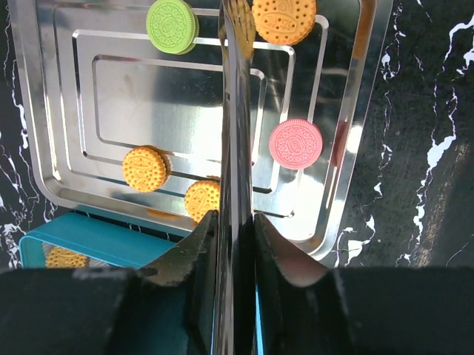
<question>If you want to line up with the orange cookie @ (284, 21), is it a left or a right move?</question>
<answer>right</answer>
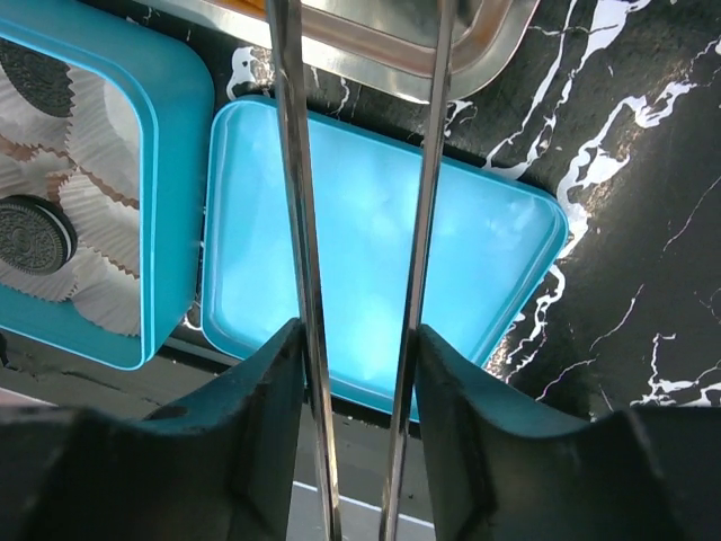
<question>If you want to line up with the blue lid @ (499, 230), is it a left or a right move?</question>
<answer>right</answer>
